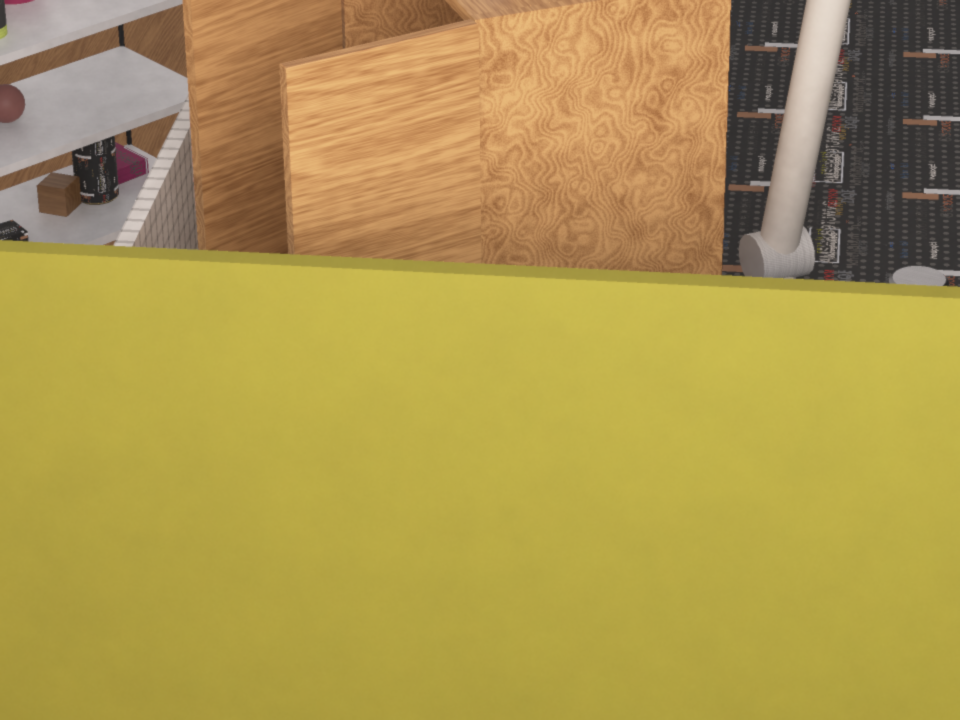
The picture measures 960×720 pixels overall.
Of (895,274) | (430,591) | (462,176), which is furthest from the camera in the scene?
(895,274)

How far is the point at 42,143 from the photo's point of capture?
4.365 meters

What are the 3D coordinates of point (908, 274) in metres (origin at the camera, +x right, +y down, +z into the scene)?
(0.472, -0.094, 3.329)

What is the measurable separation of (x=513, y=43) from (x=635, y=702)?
24.91 inches

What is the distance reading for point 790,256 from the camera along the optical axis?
3.325m

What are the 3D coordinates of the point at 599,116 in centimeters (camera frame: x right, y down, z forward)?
(11.5, -23.4, 291.3)

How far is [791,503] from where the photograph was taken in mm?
2547

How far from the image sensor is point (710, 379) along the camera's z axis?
249.8 cm

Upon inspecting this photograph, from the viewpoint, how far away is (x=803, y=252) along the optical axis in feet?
10.925

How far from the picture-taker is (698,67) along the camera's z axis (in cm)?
292.7

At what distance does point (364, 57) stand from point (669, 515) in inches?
20.66

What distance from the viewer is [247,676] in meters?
2.707

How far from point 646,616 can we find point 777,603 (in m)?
0.114

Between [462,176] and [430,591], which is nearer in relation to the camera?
[430,591]

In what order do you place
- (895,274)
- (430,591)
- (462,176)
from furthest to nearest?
1. (895,274)
2. (462,176)
3. (430,591)

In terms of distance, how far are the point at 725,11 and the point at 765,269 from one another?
47.7 centimetres

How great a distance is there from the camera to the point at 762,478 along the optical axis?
2.539 metres

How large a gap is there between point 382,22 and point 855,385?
943mm

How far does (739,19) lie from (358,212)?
1.534 metres

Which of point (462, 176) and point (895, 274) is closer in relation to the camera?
point (462, 176)

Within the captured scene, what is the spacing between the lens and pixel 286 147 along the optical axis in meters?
2.771

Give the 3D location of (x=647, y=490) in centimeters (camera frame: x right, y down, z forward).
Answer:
(14.2, 11.0, 255.8)

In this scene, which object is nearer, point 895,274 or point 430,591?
point 430,591
